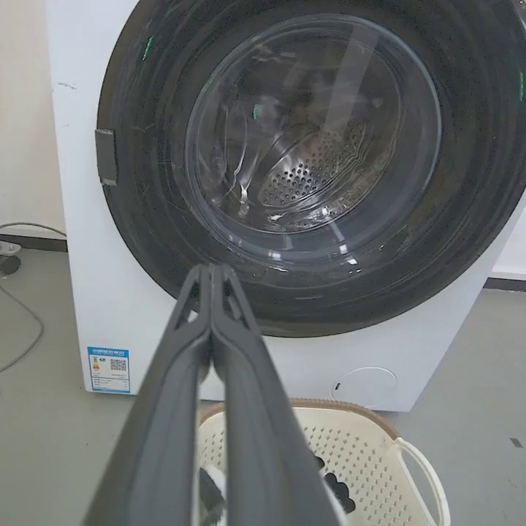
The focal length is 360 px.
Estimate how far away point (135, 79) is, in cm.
36.9
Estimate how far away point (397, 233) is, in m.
0.49
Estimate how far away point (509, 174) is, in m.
0.40
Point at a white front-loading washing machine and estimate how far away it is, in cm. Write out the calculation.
Pixel: (307, 139)
Opposite edges: (64, 205), (522, 205)
Apparent size = 522 - 64 = 458 px
Real size: about 56.5 cm
Distance from the camera = focal length * real size / apparent size = 360 * 56.5 / 458 = 44.4 cm
